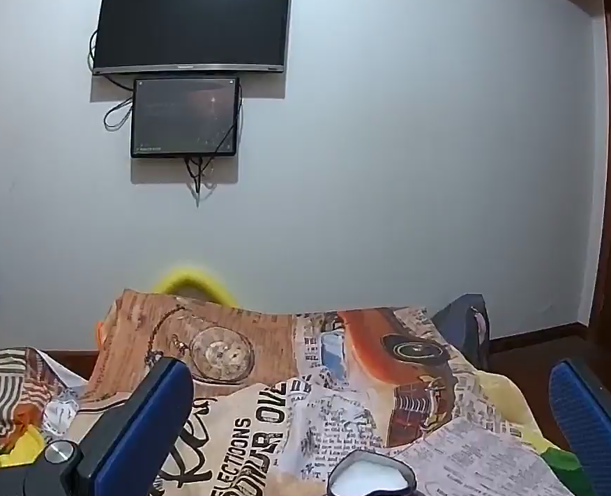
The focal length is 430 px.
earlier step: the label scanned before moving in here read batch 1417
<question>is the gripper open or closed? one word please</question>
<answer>open</answer>
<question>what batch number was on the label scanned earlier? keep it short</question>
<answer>batch 1417</answer>
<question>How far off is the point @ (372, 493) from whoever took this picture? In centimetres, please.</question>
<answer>40.7</answer>
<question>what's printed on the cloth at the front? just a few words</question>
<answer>lettering, a pocket watch and a car</answer>
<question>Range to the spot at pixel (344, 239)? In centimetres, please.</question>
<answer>172.7</answer>
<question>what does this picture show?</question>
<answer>a room with a bed or similar surface covered in a printed cloth, two dark screens on a pale wall, and blue gripper fingers in the foreground.</answer>
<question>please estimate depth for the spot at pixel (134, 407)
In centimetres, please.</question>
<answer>9.3</answer>
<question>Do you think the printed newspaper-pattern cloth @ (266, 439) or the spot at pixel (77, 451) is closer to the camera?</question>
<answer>spot at pixel (77, 451)</answer>
